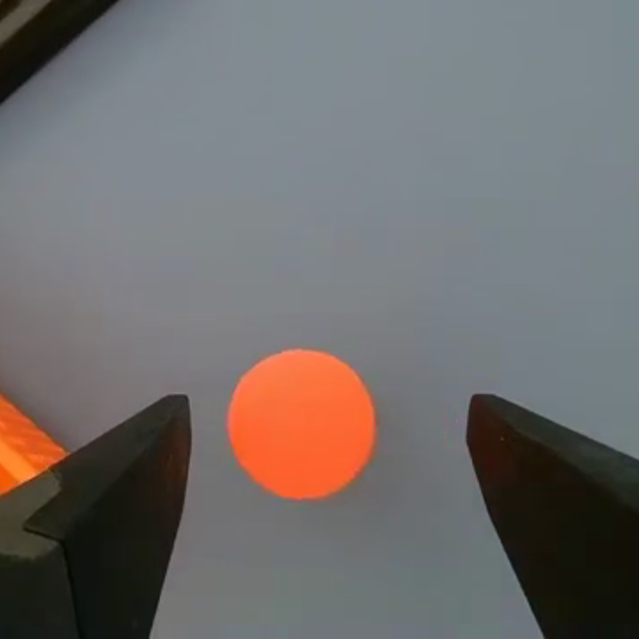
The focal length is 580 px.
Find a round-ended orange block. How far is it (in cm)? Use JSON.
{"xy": [302, 414], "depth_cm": 11.4}
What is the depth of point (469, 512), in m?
0.162
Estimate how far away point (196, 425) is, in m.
0.176
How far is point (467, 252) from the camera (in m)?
0.173
